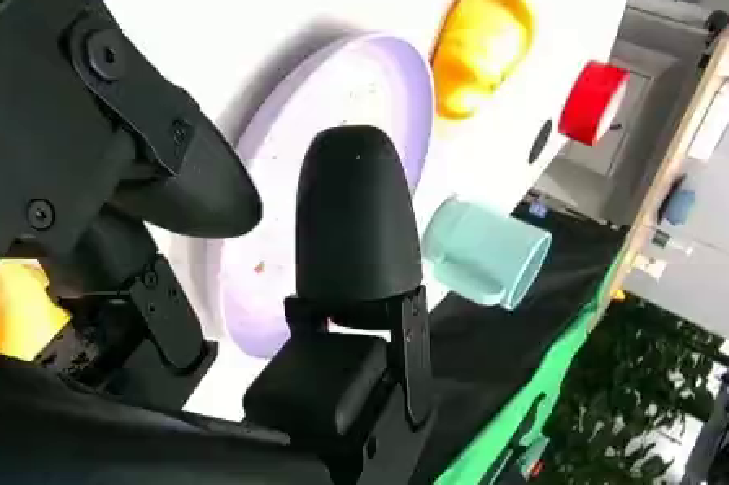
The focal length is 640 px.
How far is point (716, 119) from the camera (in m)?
2.037
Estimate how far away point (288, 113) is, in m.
0.313
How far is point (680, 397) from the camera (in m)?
4.017
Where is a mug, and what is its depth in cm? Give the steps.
Pixel: (485, 254)
Edges: (462, 297), (499, 210)
Size in the image = √((499 - 462)² + (297 - 210)²) = 95 px
Actual size ≈ 8.7 cm
Depth = focal length × actual size / size in the image = 640 × 8.7 / 95 = 58.6 cm
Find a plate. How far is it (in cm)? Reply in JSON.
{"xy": [280, 170], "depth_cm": 33.2}
